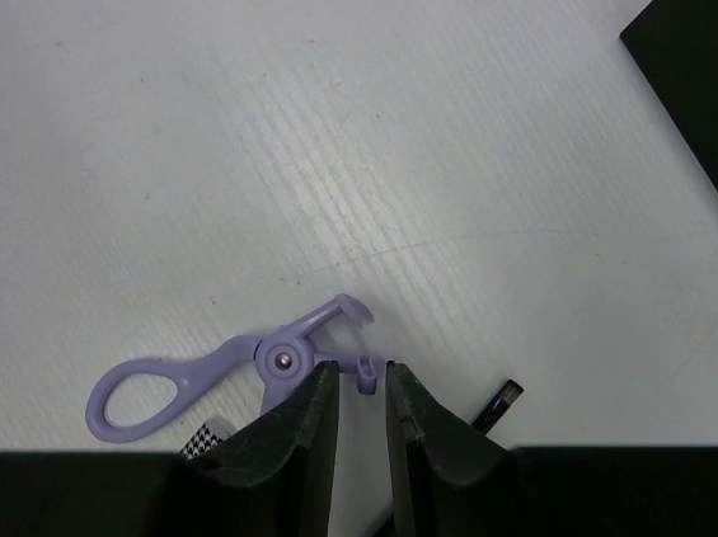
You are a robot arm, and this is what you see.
State whether the lilac-handled scissors located at 231,366 appears left or right of the gripper.
Answer:
The lilac-handled scissors located at 231,366 is positioned to the gripper's left.
How far is the black organizer located at 708,103 from where the picture was taken? (Unit: cm)
Answer:
The black organizer located at 708,103 is at a depth of 15.4 cm.
What distance along the pointing axis separates the jaws from the lilac-handled scissors located at 231,366? (Unit: cm)
Answer:
Along the tool axis, the lilac-handled scissors located at 231,366 sits beyond the tool tip by 1.1 cm.
Looking at this frame, how far are the fingertips from the thin black pencil located at 497,404? (Unit: cm)
Answer:
The gap between the jaw tips and the thin black pencil located at 497,404 is about 5.1 cm.
How far does the black organizer located at 708,103 sit to either side of the jaws? (Unit: cm)
Answer:
Measured left/right from the fingertips, the black organizer located at 708,103 sits 10.8 cm right.
